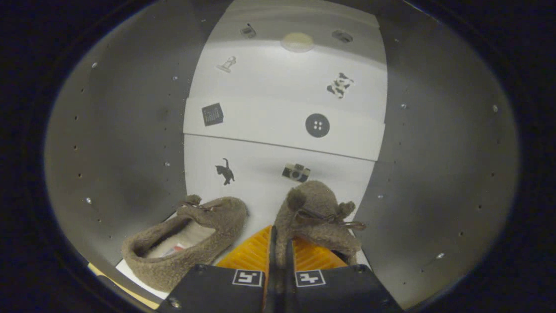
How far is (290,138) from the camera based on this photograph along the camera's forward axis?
0.770 feet

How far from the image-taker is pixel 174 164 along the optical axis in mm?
240

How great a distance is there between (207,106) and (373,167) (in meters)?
0.298

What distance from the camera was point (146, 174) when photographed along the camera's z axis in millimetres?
174

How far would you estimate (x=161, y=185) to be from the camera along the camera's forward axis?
0.211m

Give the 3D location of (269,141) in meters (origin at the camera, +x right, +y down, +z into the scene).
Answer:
(-0.012, -0.026, 0.238)

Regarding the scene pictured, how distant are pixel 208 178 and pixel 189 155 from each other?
59 millimetres

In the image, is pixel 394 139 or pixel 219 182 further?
pixel 219 182

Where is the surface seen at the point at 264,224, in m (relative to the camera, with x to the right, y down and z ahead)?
(-0.025, 0.142, 0.270)

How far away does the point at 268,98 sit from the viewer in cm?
22.5

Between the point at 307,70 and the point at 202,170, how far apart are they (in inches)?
10.18

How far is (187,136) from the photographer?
0.821 ft

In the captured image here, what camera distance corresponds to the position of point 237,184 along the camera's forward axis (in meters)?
0.260

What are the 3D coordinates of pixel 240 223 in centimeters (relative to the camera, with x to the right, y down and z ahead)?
(-5.4, 10.9, 20.8)

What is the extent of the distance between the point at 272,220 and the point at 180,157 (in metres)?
0.212

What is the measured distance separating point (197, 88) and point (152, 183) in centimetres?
19.4

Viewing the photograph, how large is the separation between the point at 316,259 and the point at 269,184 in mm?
181

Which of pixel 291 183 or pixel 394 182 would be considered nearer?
pixel 394 182

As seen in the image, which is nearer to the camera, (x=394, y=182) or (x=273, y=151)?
(x=394, y=182)

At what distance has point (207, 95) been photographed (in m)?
0.230

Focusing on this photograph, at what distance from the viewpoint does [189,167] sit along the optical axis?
0.265m
